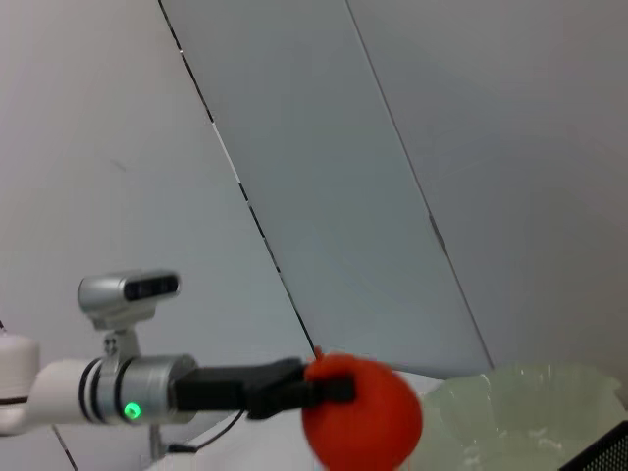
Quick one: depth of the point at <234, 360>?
0.956m
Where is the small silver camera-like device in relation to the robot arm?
Mounted on top of the arm
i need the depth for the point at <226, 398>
0.447m
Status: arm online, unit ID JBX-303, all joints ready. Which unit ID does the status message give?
JBX-303
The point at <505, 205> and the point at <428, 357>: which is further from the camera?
the point at <428, 357>
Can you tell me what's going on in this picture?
A white and silver robot arm with a black gripper is at a round red object, near a pale green dish with a wavy rim, in front of light grey panels.
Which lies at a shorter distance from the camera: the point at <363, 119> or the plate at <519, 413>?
the plate at <519, 413>
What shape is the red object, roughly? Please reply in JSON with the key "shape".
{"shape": "round"}
